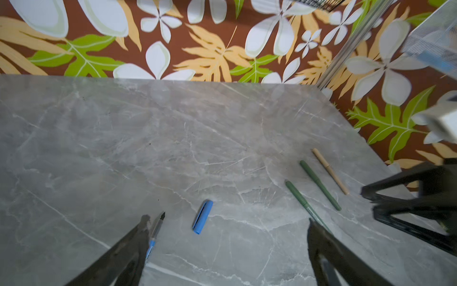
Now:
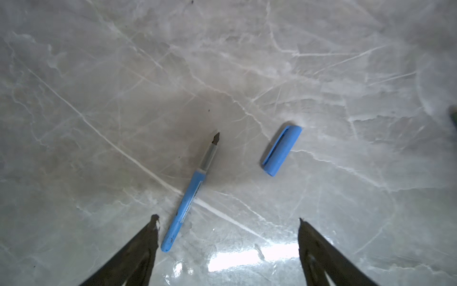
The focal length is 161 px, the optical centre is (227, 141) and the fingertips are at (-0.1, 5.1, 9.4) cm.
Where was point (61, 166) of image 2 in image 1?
[35, 260]
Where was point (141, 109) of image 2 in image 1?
[111, 205]
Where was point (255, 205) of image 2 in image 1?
[189, 258]
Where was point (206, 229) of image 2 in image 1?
[155, 285]
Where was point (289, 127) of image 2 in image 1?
[206, 202]
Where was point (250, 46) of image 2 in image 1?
[182, 162]
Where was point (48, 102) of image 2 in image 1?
[37, 211]
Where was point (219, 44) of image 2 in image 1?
[164, 163]
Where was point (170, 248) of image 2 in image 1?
out of view
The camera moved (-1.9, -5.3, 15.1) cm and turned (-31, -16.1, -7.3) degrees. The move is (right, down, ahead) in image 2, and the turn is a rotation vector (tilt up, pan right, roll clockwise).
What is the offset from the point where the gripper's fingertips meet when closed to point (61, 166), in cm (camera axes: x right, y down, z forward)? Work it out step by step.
Match in image 1: (35, 260)
Lens distortion: small
Without the rotation = (35, 260) rotated by (31, 16.1, 7.3) degrees = (132, 131)
Disparity in x = 132 − 61 = 71 px
Pixels from centre = 132 − 227 = -95 px
Depth = (focal length × move right − pixels from centre × move ahead) / disparity = (161 × (-1.9) − (-95) × 15.1) / 71 = (-305.9 − (-1434.5)) / 71 = 1128.6 / 71 = 15.9 cm
Right of the camera ≈ -16.5 cm
Down from the camera ≈ 2.3 cm
From the fingertips = (right, down, depth) − fingertips = (-16.5, 2.3, 15.9) − (-0.1, 5.1, 9.4) = (-16.4, -2.8, 6.5) cm
Between the fingers? no
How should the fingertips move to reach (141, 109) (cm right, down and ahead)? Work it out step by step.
Match in image 1: (111, 205)
Lens distortion: small
Without the rotation = (111, 205) rotated by (31, 16.1, 7.3) degrees = (172, 102)
Disparity in x = 172 − 141 = 31 px
Pixels from centre = 172 − 227 = -55 px
Depth = (focal length × move right − pixels from centre × move ahead) / disparity = (161 × (-1.9) − (-55) × 15.1) / 31 = (-305.9 − (-830.5)) / 31 = 524.6 / 31 = 16.9 cm
Right of the camera ≈ -9.1 cm
Down from the camera ≈ -3.1 cm
From the fingertips = (right, down, depth) − fingertips = (-9.1, -3.1, 16.9) − (-0.1, 5.1, 9.4) = (-9.0, -8.2, 7.5) cm
Between the fingers? no
